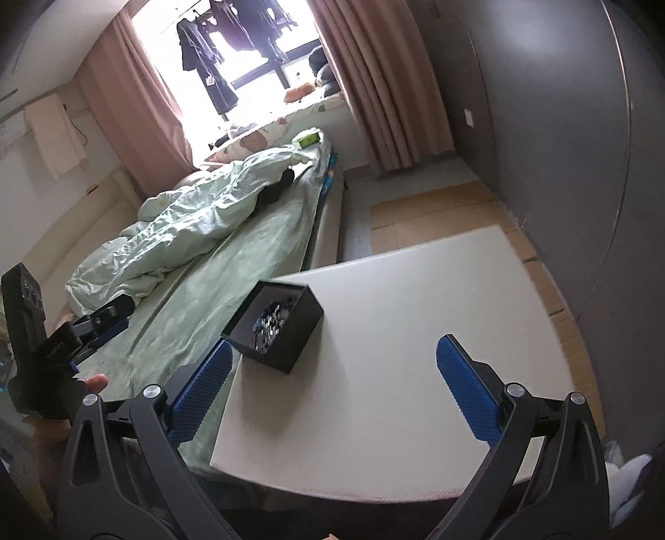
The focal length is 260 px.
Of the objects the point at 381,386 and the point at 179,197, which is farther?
the point at 179,197

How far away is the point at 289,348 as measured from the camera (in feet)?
1.055

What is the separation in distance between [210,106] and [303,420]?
2.960m

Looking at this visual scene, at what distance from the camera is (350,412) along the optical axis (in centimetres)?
25.3

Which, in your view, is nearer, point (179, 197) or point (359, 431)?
point (359, 431)

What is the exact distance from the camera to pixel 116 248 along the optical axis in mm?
1055

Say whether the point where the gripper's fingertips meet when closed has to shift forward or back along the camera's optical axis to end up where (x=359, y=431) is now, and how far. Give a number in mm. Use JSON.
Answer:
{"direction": "forward", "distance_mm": 102}

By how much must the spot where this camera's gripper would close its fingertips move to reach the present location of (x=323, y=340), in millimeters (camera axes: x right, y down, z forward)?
(-15, 66, 216)

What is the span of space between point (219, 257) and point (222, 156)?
4.858 feet

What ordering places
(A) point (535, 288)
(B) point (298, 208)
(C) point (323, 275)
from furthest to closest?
(B) point (298, 208)
(C) point (323, 275)
(A) point (535, 288)

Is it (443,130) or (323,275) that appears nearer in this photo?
(323,275)

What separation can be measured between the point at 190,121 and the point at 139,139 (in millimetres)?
496

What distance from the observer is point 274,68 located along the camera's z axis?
2.002 m

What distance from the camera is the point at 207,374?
0.281 feet

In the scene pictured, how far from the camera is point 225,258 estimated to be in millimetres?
670

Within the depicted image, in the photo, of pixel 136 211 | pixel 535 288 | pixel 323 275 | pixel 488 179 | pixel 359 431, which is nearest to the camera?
pixel 359 431

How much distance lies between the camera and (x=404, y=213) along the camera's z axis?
1.283m

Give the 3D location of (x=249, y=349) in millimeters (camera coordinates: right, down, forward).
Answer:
(-110, 109, 309)

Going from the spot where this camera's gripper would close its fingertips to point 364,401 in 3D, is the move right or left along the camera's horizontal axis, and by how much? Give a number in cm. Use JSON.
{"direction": "right", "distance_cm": 3.4}

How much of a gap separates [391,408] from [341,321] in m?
0.150

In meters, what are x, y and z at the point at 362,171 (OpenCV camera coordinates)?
(0.208, -0.689, 1.759)

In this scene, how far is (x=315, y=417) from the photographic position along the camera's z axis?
26.2 cm

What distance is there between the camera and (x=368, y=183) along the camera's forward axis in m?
1.701

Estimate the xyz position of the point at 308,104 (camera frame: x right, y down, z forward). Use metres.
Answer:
(-0.180, -1.154, 1.554)

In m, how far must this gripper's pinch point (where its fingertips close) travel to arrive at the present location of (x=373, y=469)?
0.182

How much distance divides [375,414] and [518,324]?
0.194 meters
